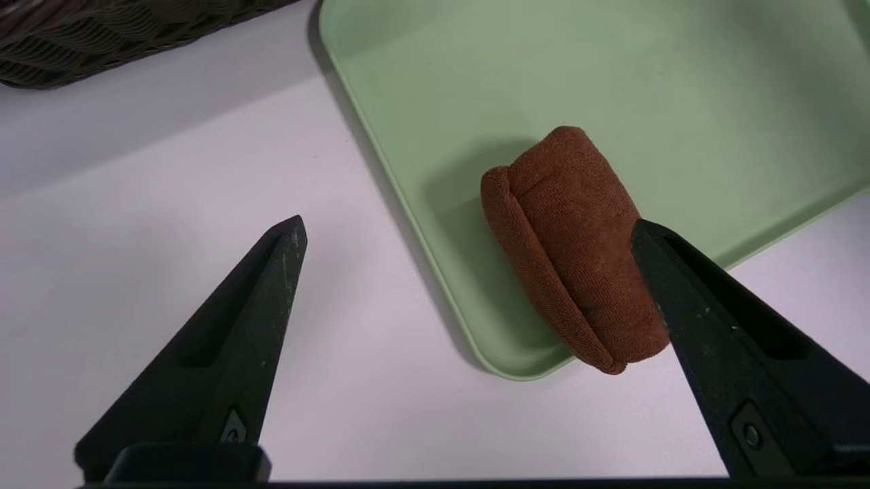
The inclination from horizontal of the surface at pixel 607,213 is 16 deg.
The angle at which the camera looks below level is 79 deg.
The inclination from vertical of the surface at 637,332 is 76 deg.
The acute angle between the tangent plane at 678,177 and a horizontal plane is 1 deg.
